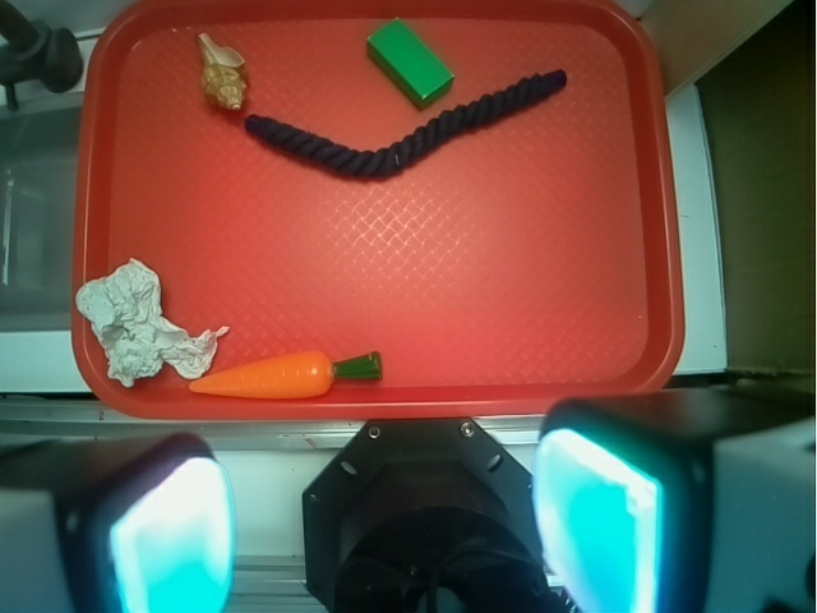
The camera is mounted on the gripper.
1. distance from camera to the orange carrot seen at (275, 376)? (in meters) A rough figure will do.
About 0.26 meters.
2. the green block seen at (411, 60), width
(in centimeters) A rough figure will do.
About 3 centimeters.
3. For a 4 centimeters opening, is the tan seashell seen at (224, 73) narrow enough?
Yes.
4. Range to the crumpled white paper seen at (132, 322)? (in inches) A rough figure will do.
About 10 inches.
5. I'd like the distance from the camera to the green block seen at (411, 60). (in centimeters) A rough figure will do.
About 28 centimeters.
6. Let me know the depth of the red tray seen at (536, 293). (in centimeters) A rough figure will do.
About 29 centimeters.
